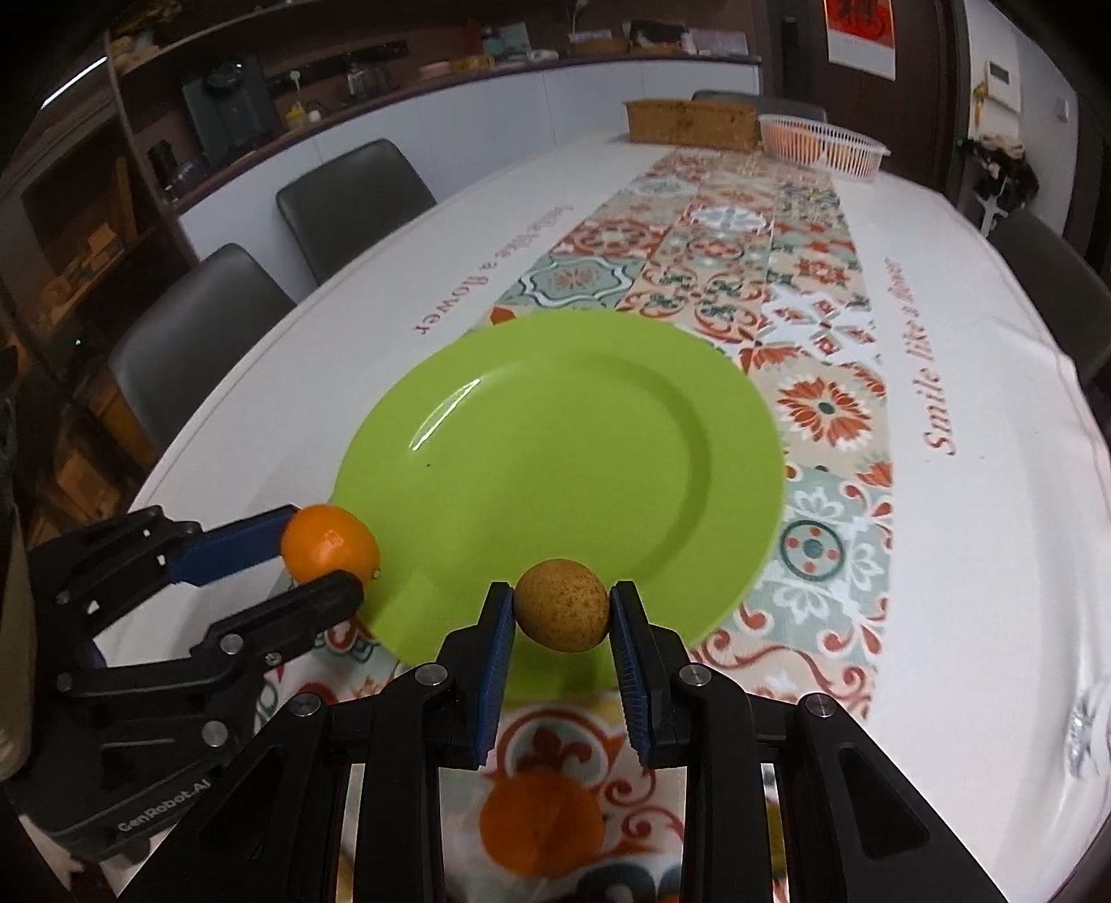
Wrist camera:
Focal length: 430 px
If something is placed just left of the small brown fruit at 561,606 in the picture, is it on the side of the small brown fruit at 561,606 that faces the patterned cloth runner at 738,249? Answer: no
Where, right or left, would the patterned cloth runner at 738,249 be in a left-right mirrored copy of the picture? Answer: left
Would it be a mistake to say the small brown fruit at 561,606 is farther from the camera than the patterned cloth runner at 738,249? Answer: yes
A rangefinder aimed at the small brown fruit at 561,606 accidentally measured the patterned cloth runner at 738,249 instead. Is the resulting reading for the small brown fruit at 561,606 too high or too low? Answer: too high
